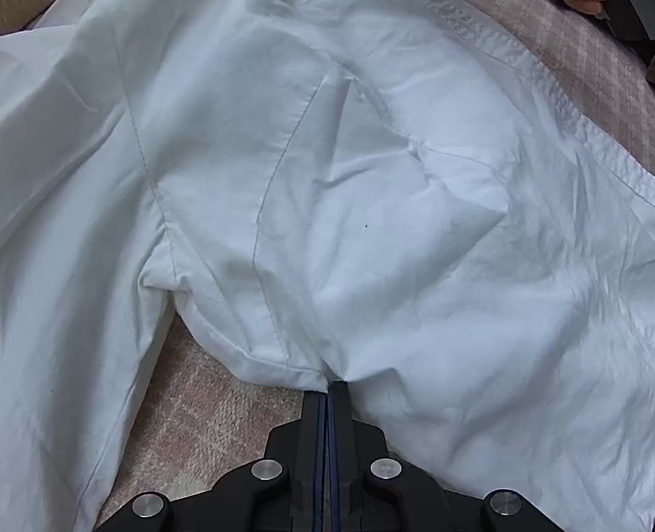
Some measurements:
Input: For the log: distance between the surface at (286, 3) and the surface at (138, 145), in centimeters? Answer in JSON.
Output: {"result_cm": 11.0}
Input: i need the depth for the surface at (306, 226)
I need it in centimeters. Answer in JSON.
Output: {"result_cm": 13.7}
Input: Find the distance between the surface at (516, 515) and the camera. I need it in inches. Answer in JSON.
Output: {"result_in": 2.3}
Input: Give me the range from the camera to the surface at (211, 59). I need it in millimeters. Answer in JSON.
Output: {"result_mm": 149}
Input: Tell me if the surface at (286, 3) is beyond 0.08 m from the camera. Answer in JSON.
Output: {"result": true}
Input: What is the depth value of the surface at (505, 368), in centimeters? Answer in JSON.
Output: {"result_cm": 12.0}
